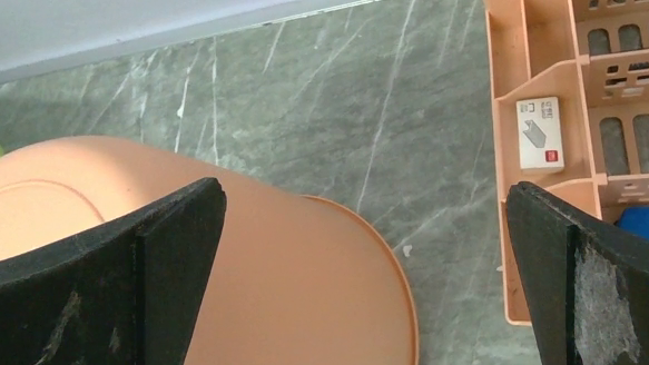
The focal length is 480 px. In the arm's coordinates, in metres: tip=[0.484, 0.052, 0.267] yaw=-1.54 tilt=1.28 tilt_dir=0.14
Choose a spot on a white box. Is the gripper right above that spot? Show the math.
White box: at (539, 116)
Going straight down, the gripper lands at: (487, 277)
Gap right in the image ≈ 0.053 m
Gap up in the image ≈ 0.108 m
Image right, in the arm's axes = (cos(yaw), sin(yaw)) = (cos(-1.54), sin(-1.54)) = (0.031, -1.000)
Image up, in the arm's axes = (-sin(yaw), cos(yaw)) = (1.000, 0.031)
Move = gap right × image right + gap up × image up = 0.053 × (0.031, -1.000) + 0.108 × (1.000, 0.031) = (0.110, -0.050) m
Goal = tip + move = (0.484, 0.052) + (0.110, -0.050) = (0.594, 0.002) m
Length of the move = √(0.110² + (-0.050)²) = 0.121 m
Lined up (within 0.02 m)? 0.121 ≥ 0.02, so no
